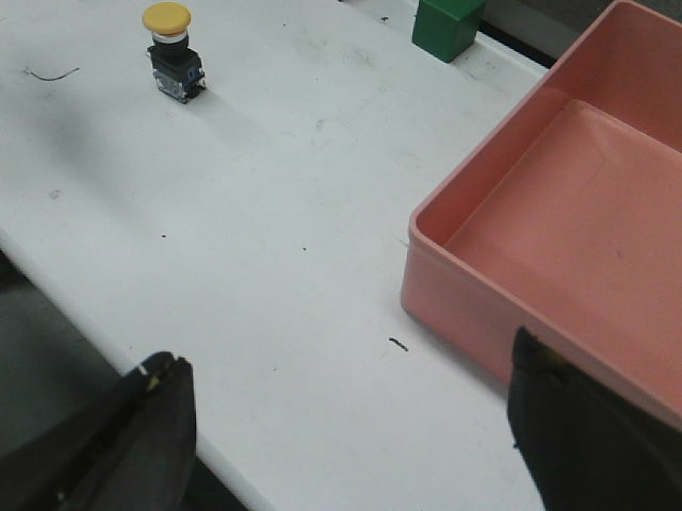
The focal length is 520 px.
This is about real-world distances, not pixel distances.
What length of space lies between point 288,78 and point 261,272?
21.6 cm

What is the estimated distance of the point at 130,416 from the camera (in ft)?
0.287

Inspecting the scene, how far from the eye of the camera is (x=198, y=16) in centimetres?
54.7

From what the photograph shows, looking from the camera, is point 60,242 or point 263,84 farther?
point 263,84

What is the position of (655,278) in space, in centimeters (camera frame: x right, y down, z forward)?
(24.5, 2.7, 40.9)

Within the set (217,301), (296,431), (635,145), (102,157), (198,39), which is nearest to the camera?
(296,431)

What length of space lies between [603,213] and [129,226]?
38.2 cm

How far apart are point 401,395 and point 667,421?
150mm

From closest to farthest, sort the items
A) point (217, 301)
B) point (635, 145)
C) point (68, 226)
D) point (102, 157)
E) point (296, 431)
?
point (296, 431) → point (217, 301) → point (68, 226) → point (102, 157) → point (635, 145)

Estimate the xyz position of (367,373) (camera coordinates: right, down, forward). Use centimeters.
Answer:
(2.0, 8.8, 35.6)

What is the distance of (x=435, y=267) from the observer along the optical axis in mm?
307

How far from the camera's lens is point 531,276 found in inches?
15.77

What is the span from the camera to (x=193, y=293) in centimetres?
37.8

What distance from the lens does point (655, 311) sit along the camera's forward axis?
39.3 centimetres

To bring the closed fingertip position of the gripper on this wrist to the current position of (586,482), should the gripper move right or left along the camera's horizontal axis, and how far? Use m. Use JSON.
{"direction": "right", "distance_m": 0.036}

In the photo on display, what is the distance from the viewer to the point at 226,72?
19.92 inches

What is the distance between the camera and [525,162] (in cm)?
46.3

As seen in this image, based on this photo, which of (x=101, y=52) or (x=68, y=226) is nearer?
(x=68, y=226)

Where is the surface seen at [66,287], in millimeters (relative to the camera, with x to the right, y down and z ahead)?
(-191, 32, 373)

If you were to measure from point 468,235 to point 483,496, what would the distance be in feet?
0.615

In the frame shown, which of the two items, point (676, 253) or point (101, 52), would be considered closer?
point (676, 253)

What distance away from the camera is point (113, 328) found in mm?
360

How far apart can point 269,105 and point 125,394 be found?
0.424m

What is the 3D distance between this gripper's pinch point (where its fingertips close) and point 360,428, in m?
0.236

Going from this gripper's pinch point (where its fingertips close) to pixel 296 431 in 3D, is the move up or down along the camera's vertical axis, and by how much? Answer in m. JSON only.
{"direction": "down", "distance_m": 0.087}

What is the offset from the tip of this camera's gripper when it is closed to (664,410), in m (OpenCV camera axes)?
(0.156, 0.050, 0.141)

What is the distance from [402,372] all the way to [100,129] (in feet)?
1.063
